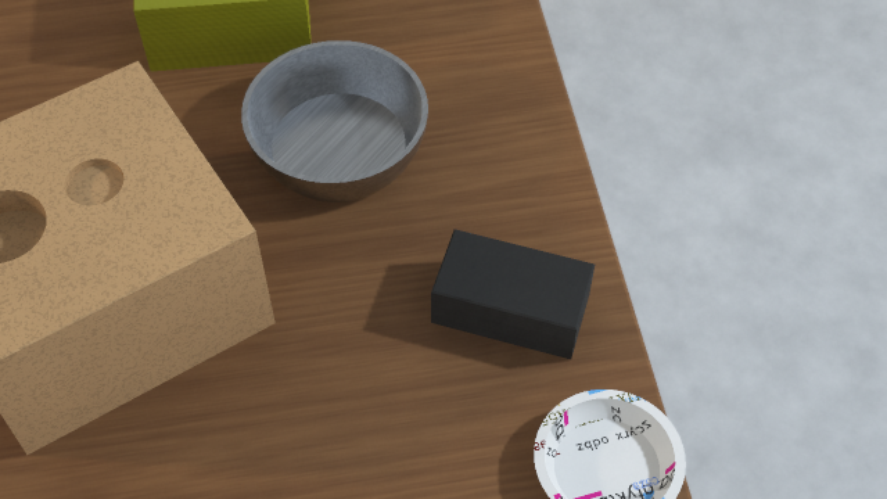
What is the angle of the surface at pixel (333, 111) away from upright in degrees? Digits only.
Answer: 90
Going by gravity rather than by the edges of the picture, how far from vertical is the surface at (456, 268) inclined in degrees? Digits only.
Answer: 90
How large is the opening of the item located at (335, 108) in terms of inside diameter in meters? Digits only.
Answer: 0.081
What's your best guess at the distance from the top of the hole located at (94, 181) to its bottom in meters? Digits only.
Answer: 0.004
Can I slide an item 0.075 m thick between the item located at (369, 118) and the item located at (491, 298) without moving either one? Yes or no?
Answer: No
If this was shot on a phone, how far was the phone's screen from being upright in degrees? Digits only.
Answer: 56
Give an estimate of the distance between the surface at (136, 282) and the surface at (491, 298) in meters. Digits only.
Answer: 0.146
